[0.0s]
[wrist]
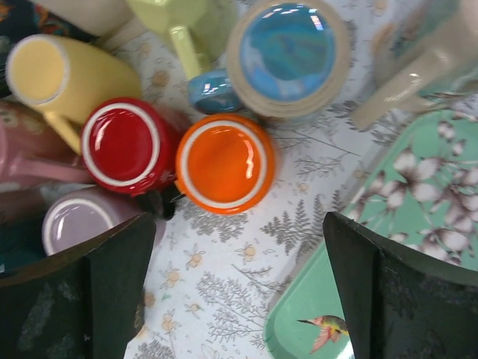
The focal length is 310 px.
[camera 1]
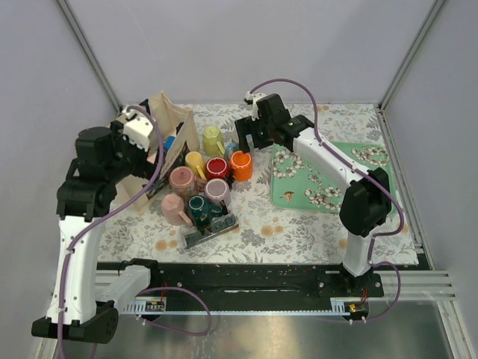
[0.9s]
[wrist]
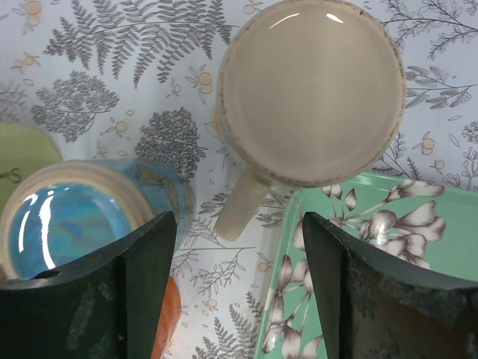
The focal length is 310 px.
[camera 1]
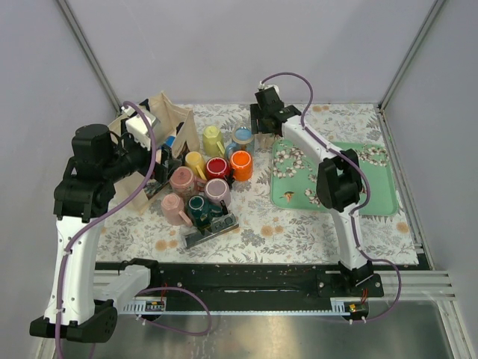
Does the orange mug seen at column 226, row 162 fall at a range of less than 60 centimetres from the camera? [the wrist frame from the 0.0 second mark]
yes
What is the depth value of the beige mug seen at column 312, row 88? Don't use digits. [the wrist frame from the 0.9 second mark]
eleven centimetres
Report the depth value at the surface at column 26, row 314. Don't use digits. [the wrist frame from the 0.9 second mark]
five centimetres
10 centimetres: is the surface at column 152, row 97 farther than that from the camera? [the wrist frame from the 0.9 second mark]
yes
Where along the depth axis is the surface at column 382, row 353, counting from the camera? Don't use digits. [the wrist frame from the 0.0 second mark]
nine centimetres
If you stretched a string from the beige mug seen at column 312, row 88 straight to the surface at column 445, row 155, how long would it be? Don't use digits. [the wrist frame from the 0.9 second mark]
twenty centimetres
